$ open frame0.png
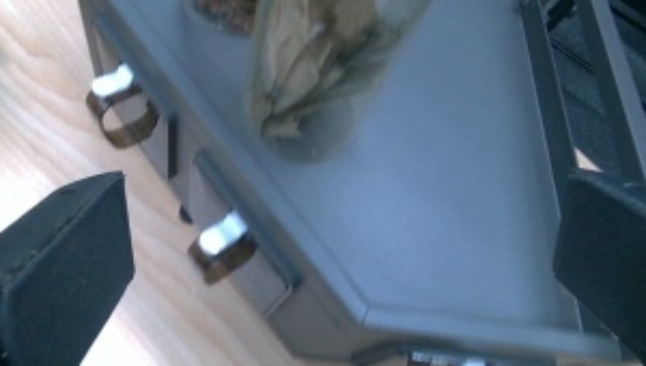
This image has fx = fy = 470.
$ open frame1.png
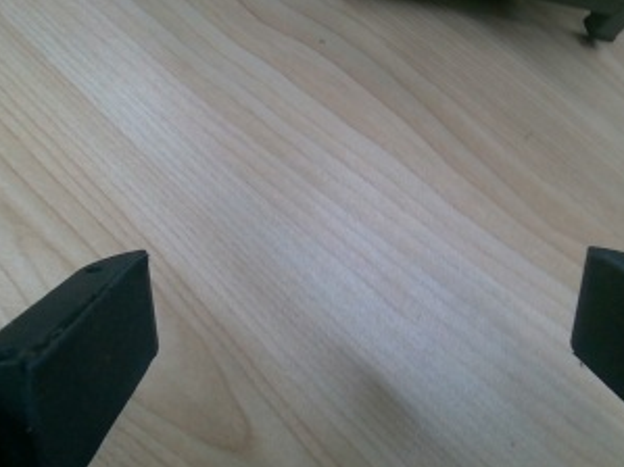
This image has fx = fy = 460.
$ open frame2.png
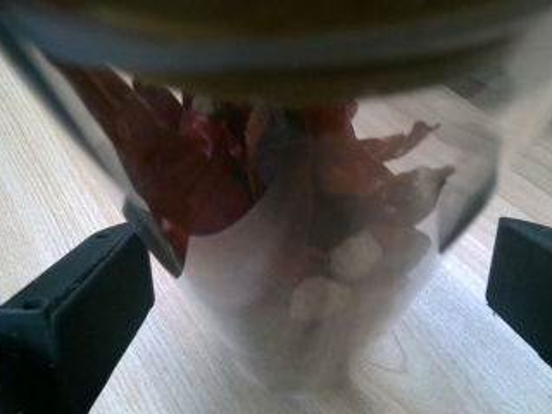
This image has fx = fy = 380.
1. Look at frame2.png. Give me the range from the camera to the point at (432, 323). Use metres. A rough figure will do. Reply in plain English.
Somewhere near 0.15m.
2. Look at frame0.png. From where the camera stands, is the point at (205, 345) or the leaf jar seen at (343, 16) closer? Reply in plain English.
Pretty sure it's the leaf jar seen at (343, 16).
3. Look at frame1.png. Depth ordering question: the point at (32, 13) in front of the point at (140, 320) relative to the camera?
no
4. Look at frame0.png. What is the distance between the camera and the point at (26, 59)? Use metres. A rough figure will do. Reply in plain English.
The camera is 0.37m from the point at (26, 59).
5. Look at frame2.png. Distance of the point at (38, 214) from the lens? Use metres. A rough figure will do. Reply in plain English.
The point at (38, 214) sits about 0.19m away.
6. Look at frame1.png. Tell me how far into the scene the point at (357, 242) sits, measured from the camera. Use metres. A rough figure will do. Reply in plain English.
Roughly 0.14m.
